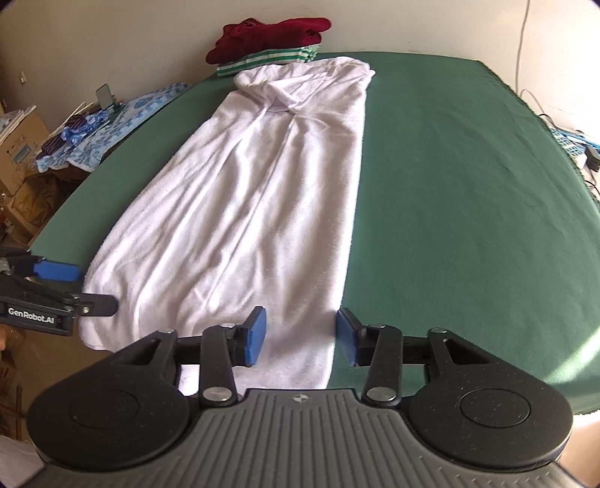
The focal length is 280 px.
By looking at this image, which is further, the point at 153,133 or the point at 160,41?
the point at 160,41

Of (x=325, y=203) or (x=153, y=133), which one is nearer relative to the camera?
(x=325, y=203)

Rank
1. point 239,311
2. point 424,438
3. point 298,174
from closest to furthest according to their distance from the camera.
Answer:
point 424,438
point 239,311
point 298,174

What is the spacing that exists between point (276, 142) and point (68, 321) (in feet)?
0.937

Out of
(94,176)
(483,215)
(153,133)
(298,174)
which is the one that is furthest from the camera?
(153,133)

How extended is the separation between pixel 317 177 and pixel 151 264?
168 mm

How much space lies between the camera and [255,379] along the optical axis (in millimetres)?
150

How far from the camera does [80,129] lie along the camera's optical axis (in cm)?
69.6

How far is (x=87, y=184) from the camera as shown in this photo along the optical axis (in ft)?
1.245

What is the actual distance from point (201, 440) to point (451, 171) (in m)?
0.290

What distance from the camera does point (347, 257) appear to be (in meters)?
0.190

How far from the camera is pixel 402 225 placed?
0.693 feet

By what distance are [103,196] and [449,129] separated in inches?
19.32

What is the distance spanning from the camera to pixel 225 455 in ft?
0.125

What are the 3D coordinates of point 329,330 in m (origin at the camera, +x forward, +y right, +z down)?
(0.158, 0.016, 0.051)

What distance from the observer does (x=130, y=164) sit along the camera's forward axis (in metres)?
0.379

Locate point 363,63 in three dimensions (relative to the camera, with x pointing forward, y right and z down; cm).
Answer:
(42.5, 11.3, -33.2)

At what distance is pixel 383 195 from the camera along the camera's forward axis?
0.775 ft

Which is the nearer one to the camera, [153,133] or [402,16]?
[153,133]

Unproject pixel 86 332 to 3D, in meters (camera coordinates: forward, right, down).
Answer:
(0.188, -0.198, 0.081)

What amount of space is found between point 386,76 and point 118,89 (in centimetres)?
107.8

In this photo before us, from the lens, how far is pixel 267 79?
45.4 centimetres

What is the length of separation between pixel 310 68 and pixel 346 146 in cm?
28.6
